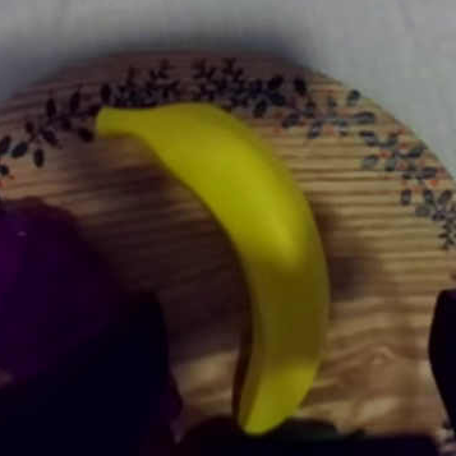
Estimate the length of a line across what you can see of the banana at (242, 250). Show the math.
True size ≈ 13.0 cm
Endpoints: (172, 105), (310, 388)
Size in pixels = √((310 - 172)² + (388 - 105)²) = 315 px
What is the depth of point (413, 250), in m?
0.24
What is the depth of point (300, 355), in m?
0.20
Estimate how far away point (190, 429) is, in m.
0.23
